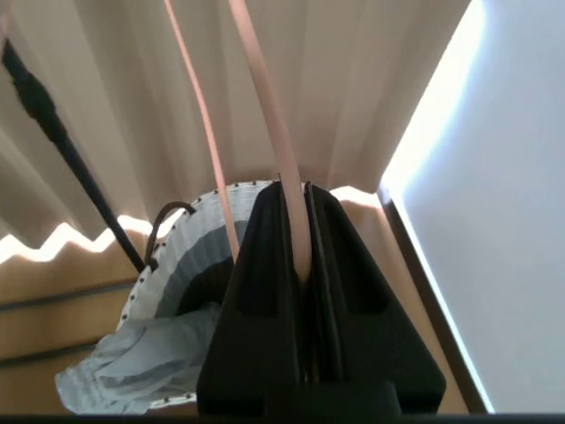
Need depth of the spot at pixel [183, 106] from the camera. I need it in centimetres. Approximately 91 cm.
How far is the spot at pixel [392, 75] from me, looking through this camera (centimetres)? The depth is 89 cm.
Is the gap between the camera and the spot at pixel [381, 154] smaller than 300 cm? yep
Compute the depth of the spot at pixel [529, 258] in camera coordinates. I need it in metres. That's 0.76 m.
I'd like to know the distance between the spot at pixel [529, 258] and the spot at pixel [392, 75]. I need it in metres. I'd say 0.48 m.
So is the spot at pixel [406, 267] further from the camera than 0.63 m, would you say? yep
